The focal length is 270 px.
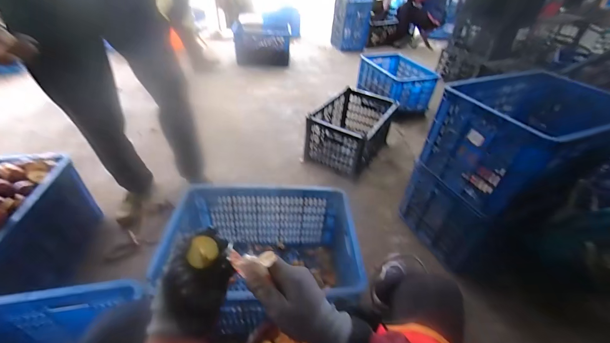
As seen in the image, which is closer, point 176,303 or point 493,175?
point 176,303

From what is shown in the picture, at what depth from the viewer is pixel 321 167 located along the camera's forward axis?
5.012 ft

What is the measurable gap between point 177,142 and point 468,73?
2.298 metres

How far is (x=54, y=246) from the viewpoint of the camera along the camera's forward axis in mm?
906

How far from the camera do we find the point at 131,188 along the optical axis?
1.146m

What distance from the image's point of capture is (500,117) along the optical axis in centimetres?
74.9

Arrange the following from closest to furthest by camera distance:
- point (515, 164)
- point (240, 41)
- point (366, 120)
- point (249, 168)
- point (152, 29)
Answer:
1. point (515, 164)
2. point (152, 29)
3. point (249, 168)
4. point (366, 120)
5. point (240, 41)

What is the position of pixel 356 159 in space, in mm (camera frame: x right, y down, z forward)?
(270, -62, 1397)

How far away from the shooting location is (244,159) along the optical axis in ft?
5.564

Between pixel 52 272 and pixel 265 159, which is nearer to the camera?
pixel 52 272

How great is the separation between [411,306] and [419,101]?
1.692 m

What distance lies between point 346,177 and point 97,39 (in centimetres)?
118.3

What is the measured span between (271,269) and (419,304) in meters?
0.420

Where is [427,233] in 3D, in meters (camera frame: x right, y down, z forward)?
(0.527, 0.266, 1.151)

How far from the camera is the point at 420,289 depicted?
0.598 meters

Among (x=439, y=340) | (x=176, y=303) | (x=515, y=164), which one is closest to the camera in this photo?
(x=176, y=303)

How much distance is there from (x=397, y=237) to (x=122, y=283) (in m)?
1.006

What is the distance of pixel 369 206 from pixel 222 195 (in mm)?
729

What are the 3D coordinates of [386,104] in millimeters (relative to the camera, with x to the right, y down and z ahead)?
(508, -421, 1668)

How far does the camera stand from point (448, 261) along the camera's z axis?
1085 mm

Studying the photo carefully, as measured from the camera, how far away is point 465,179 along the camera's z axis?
90.7cm

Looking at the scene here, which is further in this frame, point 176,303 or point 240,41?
point 240,41

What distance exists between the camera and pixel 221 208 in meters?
0.967
